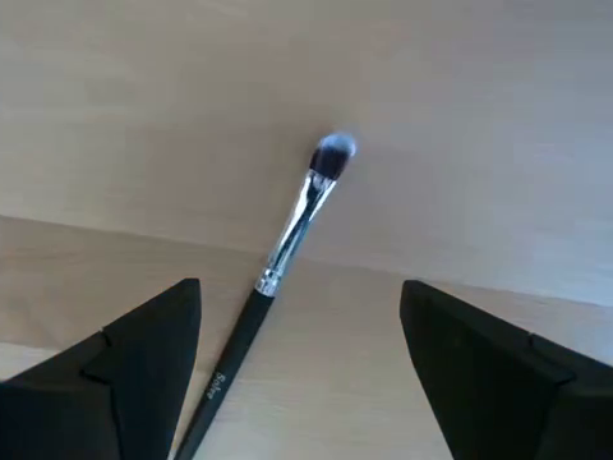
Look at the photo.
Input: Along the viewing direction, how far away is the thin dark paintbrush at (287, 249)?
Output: 5.1 inches
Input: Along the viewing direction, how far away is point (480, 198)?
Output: 5.2 inches
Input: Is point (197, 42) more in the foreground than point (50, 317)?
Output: yes
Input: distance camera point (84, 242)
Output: 5.0 inches
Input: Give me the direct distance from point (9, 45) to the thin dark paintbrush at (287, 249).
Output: 3.9 inches
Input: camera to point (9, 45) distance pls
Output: 4.2 inches
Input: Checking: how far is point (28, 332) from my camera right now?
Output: 5.3 inches
